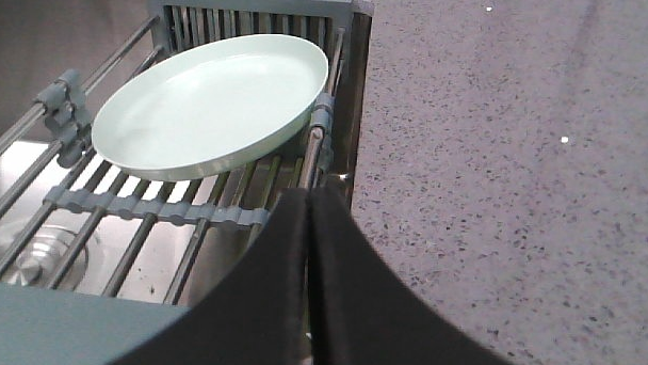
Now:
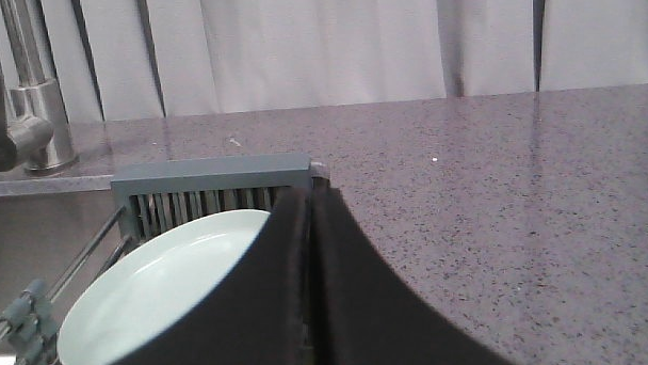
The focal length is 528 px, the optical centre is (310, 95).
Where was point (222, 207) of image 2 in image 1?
[256, 29]
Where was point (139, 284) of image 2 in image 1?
[170, 90]
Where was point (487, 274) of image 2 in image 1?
[533, 123]
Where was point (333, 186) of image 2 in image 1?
[375, 22]
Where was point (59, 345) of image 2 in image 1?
[93, 134]
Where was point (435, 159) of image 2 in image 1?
[489, 9]
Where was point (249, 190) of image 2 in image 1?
[286, 16]
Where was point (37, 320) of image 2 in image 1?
[72, 108]
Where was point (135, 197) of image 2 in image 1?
[169, 8]
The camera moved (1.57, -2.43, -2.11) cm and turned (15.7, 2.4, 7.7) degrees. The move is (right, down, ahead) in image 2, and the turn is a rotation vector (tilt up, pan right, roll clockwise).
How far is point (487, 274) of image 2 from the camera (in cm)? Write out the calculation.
Same point in image 1: (533, 123)
Lens distortion: small
Corrected for the turn = (533, 123) rotated by (-15.7, -2.4, -7.7) degrees = (528, 241)
Disparity in x = 528 − 487 = 41 px
Pixels from centre = 528 − 310 = 218 px
Depth = (focal length × move right − pixels from centre × move ahead) ÷ disparity = (528 × 1.57 − 218 × (-2.11)) ÷ 41 = (828.96 − (-459.98)) ÷ 41 = 1288.94 ÷ 41 = 31.4 cm
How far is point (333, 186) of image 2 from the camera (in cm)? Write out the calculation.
Same point in image 1: (375, 22)
Lens distortion: small
Corrected for the turn = (375, 22) rotated by (-15.7, -2.4, -7.7) degrees = (352, 161)
Disparity in y = 161 − 186 = -25 px
Pixels from centre = 161 − 95 = 66 px
Depth = (focal length × move down − pixels from centre × move ahead) ÷ disparity = (528 × (-2.43) − 66 × (-2.11)) ÷ (-25) = (-1283.04 − (-139.26)) ÷ (-25) = -1143.78 ÷ (-25) = 45.8 cm
